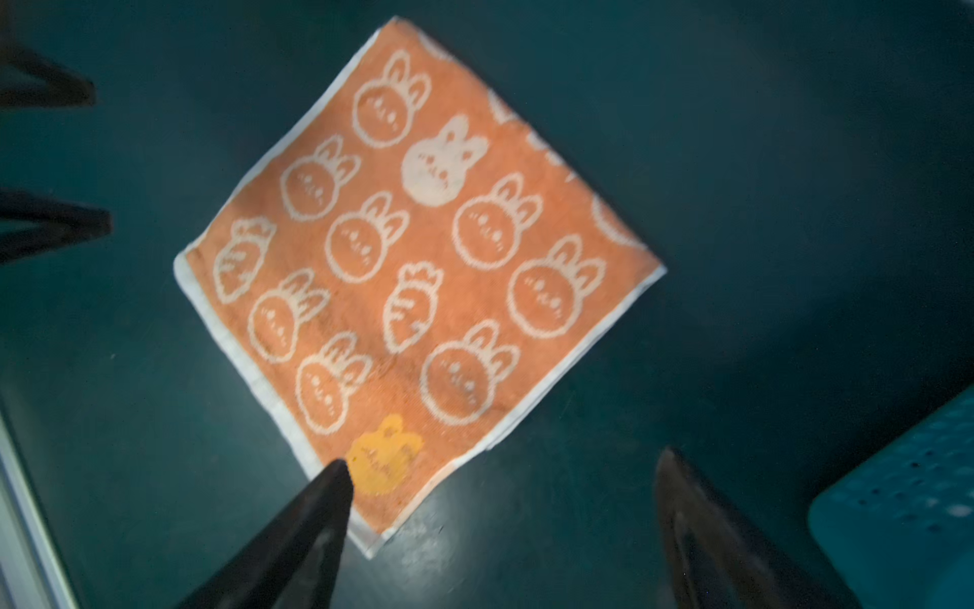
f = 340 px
Prompt: Sorting detections by x ascending, would the teal basket near (891, 523) come after or before an object sitting exactly at the image centre?
Response: after

Prompt: Which border of the frame, right or left, lies nearest the teal basket near (891, 523)?
Response: right

